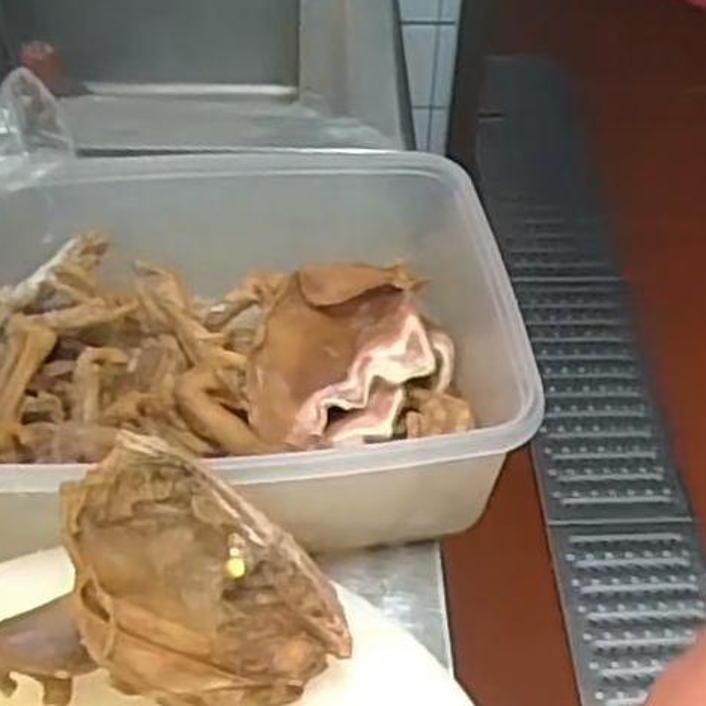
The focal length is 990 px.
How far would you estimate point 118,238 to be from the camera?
2.535 feet

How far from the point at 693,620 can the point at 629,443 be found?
361mm

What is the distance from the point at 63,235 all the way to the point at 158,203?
0.251ft

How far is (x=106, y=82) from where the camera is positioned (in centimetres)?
156.3

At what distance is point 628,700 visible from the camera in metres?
1.395

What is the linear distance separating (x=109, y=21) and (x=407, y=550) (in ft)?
3.672

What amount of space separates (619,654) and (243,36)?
107.7cm

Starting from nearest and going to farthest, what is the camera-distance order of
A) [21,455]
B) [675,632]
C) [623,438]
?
[21,455]
[675,632]
[623,438]

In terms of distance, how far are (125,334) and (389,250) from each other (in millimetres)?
213

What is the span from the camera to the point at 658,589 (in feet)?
4.987

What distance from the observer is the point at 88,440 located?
646 mm

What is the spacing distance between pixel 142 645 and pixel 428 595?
213 mm

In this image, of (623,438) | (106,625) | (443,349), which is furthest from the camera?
(623,438)

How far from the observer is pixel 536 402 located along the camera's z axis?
1.893 feet

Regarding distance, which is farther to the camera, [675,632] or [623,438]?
[623,438]

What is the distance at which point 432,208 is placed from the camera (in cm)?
75.0

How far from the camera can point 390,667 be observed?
1.764 ft

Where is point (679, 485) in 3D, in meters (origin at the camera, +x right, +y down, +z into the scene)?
(0.552, 0.224, 1.644)

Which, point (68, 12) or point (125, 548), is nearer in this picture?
point (125, 548)

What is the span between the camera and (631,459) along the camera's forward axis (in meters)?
1.716

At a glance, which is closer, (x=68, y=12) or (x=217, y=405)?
(x=217, y=405)

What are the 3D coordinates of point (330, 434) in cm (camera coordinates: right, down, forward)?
(-1.5, 5.6, 68.1)

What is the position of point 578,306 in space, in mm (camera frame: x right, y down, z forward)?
(458, -94, 1998)
